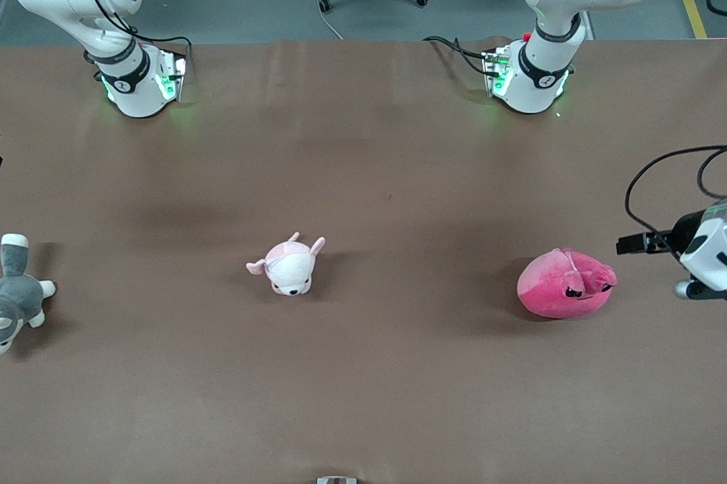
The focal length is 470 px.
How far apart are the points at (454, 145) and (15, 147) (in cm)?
116.5
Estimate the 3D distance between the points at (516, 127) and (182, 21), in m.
1.968
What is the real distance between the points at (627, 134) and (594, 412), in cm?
73.4
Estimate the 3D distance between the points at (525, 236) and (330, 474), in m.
0.708
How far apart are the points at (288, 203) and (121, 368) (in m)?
0.542
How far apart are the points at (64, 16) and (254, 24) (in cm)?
166.9
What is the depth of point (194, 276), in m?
1.130
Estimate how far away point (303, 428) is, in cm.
100.6
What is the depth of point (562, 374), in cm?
103.6
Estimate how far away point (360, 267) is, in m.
1.130
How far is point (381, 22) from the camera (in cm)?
245.3
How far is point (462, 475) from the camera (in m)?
0.968
